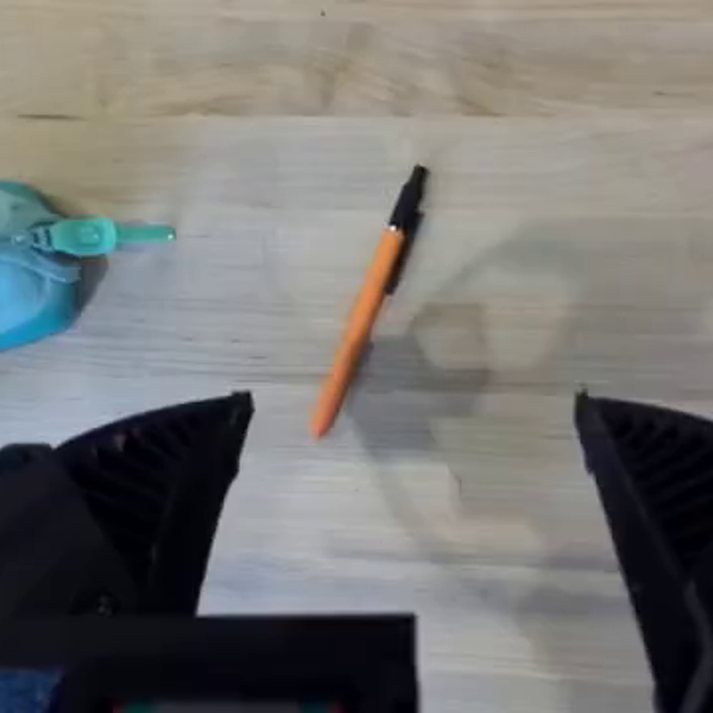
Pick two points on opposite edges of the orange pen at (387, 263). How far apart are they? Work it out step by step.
Real size ≈ 14.6 cm
Edge pixels: (314, 438), (427, 169)
Apparent size = sqrt((427 - 314)^2 + (438 - 169)^2) = 292 px
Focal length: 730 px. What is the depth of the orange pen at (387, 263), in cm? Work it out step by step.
Distance = focal length * real size / apparent size = 730 * 14.6 / 292 = 36.5 cm
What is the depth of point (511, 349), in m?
0.362
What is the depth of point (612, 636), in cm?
36.6
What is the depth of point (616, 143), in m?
0.351
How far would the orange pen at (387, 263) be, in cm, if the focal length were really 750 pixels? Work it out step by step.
Distance = focal length * real size / apparent size = 750 * 14.6 / 292 = 37.5 cm
